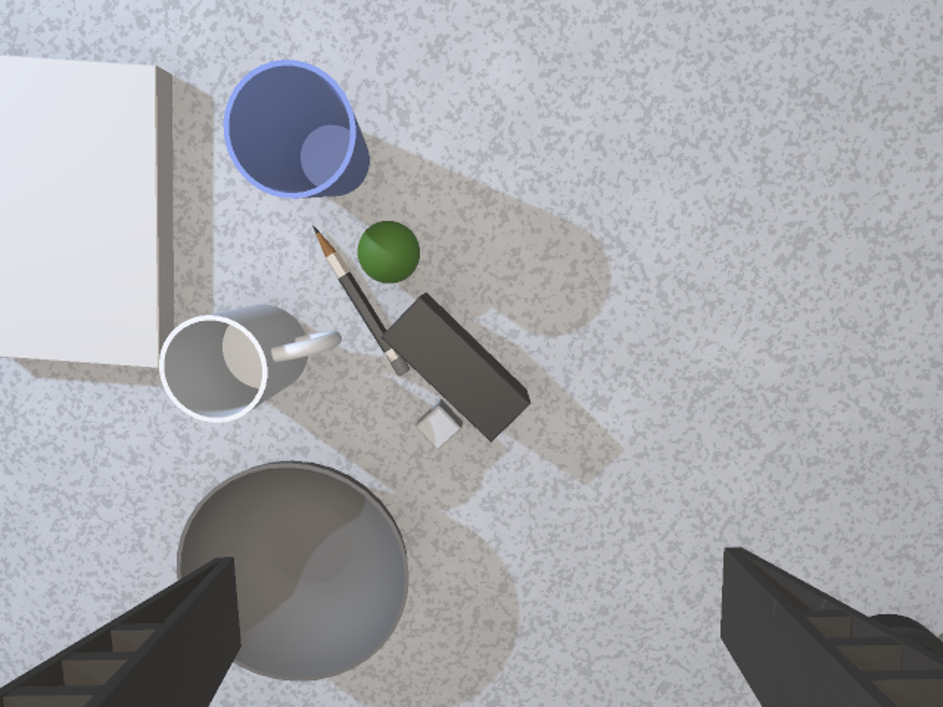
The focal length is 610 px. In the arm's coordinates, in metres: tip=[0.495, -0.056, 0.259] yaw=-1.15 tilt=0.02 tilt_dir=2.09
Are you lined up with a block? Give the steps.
Block: pixel (457, 367)
Spot straight below the gripper: (484, 342)
Error right in the picture ≈ -0.017 m
Error up in the picture ≈ -0.011 m
Picture right, in the arm's axes = (cos(yaw), sin(yaw)) = (cos(-1.15), sin(-1.15)) = (0.408, -0.913)
Picture up, in the arm's axes = (-sin(yaw), cos(yaw)) = (0.913, 0.408)
Move = error right × picture right + error up × picture up = -0.017 × (0.408, -0.913) + (-0.011) × (0.913, 0.408) = (-0.017, 0.011) m
Target = tip + move = (0.495, -0.056) + (-0.017, 0.011) = (0.478, -0.045) m
Length of the move = √((-0.017)² + 0.011²) = 0.02025 m
Lined up (within 0.02 m)? 0.02025 ≥ 0.02, so no
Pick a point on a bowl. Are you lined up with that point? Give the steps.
Bowl: pixel (302, 566)
Spot straight below the gripper: (484, 342)
Error right in the picture ≈ -0.143 m
Error up in the picture ≈ -0.174 m
Picture right, in the arm's axes = (cos(yaw), sin(yaw)) = (cos(-1.15), sin(-1.15)) = (0.408, -0.913)
Picture up, in the arm's axes = (-sin(yaw), cos(yaw)) = (0.913, 0.408)
Move = error right × picture right + error up × picture up = -0.143 × (0.408, -0.913) + (-0.174) × (0.913, 0.408) = (-0.217, 0.060) m
Target = tip + move = (0.495, -0.056) + (-0.217, 0.060) = (0.278, 0.004) m
Length of the move = √((-0.217)² + 0.060²) = 0.225 m
Lined up (within 0.02 m)? 0.225 ≥ 0.02, so no
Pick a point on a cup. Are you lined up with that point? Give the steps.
Cup: pixel (295, 133)
Spot straight below the gripper: (484, 342)
Error right in the picture ≈ -0.123 m
Error up in the picture ≈ 0.146 m
Picture right, in the arm's axes = (cos(yaw), sin(yaw)) = (cos(-1.15), sin(-1.15)) = (0.408, -0.913)
Picture up, in the arm's axes = (-sin(yaw), cos(yaw)) = (0.913, 0.408)
Move = error right × picture right + error up × picture up = -0.123 × (0.408, -0.913) + 0.146 × (0.913, 0.408) = (0.083, 0.172) m
Target = tip + move = (0.495, -0.056) + (0.083, 0.172) = (0.578, 0.116) m
Length of the move = √(0.083² + 0.172²) = 0.191 m
Lined up (within 0.02 m)? 0.191 ≥ 0.02, so no
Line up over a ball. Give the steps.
Ball: pixel (388, 252)
Spot straight below the gripper: (484, 342)
Error right in the picture ≈ -0.061 m
Error up in the picture ≈ 0.065 m
Picture right, in the arm's axes = (cos(yaw), sin(yaw)) = (cos(-1.15), sin(-1.15)) = (0.408, -0.913)
Picture up, in the arm's axes = (-sin(yaw), cos(yaw)) = (0.913, 0.408)
Move = error right × picture right + error up × picture up = -0.061 × (0.408, -0.913) + 0.065 × (0.913, 0.408) = (0.034, 0.082) m
Target = tip + move = (0.495, -0.056) + (0.034, 0.082) = (0.529, 0.026) m
Length of the move = √(0.034² + 0.082²) = 0.089 m
Lined up already (within 0.02 m)? 0.089 ≥ 0.02, so no
